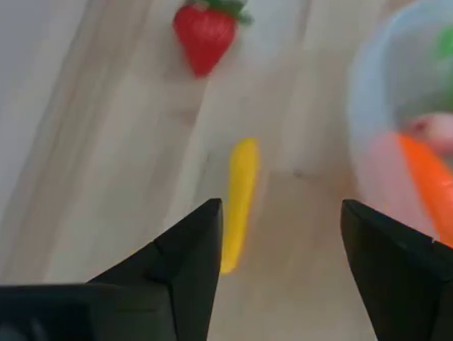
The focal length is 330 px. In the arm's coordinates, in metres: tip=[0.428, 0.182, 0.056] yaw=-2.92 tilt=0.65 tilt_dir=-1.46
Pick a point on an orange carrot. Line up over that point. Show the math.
Orange carrot: at (450, 202)
Spot straight below the gripper: (270, 226)
Offset right in the image ≈ 0.070 m
Offset up in the image ≈ 0.008 m
Image right, in the arm's axes = (cos(yaw), sin(yaw)) = (cos(-2.92), sin(-2.92)) = (-0.976, -0.220)
Image up, in the arm's axes = (-sin(yaw), cos(yaw)) = (0.220, -0.976)
Move = offset right * image right + offset up * image up = 0.070 * (-0.976, -0.220) + 0.008 * (0.220, -0.976) = (-0.067, -0.023) m
Target = tip + move = (0.428, 0.182) + (-0.067, -0.023) = (0.361, 0.159) m
Length of the move = sqrt((-0.067)^2 + (-0.023)^2) = 0.071 m
Lined up to begin with (within 0.02 m)? 0.071 >= 0.02, so no
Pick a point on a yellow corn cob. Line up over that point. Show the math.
Yellow corn cob: at (238, 205)
Spot straight below the gripper: (270, 226)
Offset right in the image ≈ -0.016 m
Offset up in the image ≈ 0.009 m
Image right, in the arm's axes = (cos(yaw), sin(yaw)) = (cos(-2.92), sin(-2.92)) = (-0.976, -0.220)
Image up, in the arm's axes = (-sin(yaw), cos(yaw)) = (0.220, -0.976)
Move = offset right * image right + offset up * image up = -0.016 * (-0.976, -0.220) + 0.009 * (0.220, -0.976) = (0.018, -0.005) m
Target = tip + move = (0.428, 0.182) + (0.018, -0.005) = (0.446, 0.177) m
Length of the move = sqrt(0.018^2 + (-0.005)^2) = 0.019 m
Lined up to begin with (within 0.02 m)? 0.019 < 0.02, so yes
